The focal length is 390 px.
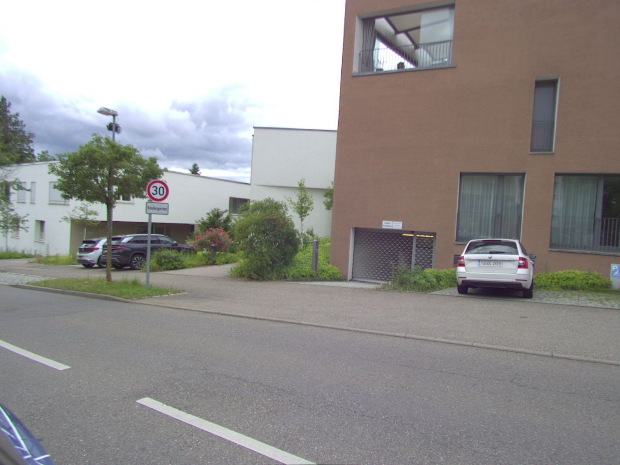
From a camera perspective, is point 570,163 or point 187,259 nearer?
point 570,163

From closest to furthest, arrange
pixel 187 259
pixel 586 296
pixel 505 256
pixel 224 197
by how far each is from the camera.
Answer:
pixel 505 256 < pixel 586 296 < pixel 187 259 < pixel 224 197

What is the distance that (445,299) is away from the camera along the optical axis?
913 cm

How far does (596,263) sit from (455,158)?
18.8ft

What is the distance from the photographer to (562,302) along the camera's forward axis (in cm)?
833

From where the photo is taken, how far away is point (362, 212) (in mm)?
15866

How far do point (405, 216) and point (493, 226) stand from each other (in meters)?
3.26

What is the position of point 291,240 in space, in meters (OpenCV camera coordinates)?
(-0.71, 0.31, 14.54)

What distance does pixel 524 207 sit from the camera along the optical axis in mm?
13490

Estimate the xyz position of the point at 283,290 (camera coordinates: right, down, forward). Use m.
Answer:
(-0.75, 1.59, 10.81)

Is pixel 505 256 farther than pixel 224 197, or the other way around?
pixel 224 197

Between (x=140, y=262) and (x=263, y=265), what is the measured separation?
7452 millimetres

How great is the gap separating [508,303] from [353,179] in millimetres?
8800

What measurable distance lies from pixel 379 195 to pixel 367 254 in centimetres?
263

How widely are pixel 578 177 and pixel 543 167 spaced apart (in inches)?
53.6

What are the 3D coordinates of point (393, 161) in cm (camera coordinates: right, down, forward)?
(332, -276, 1535)

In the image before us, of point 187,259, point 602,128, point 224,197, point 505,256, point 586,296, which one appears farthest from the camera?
point 224,197

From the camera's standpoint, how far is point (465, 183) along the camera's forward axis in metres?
14.8

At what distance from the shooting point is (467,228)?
48.1ft

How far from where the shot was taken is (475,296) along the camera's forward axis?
367 inches

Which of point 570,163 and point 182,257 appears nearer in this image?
point 570,163

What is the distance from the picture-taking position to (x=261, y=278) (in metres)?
13.4

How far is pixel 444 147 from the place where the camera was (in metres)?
14.6
